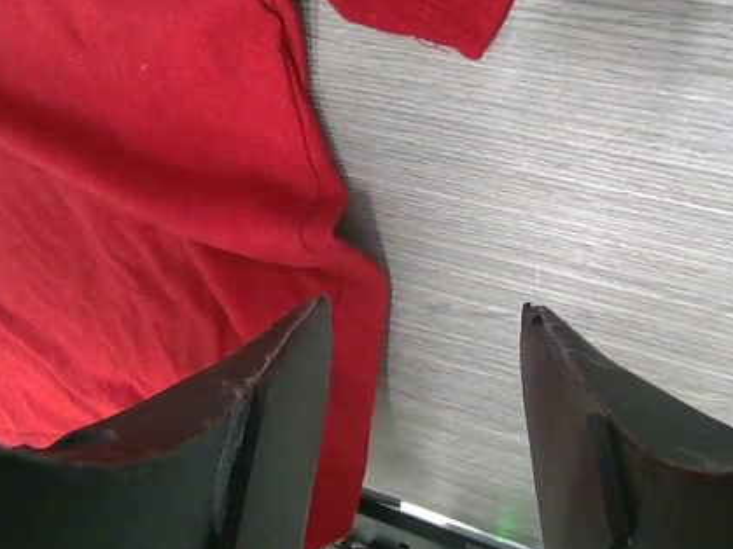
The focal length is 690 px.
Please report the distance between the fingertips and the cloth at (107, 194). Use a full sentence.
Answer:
The straight-line distance between the gripper tips and the cloth is 21.9 cm.
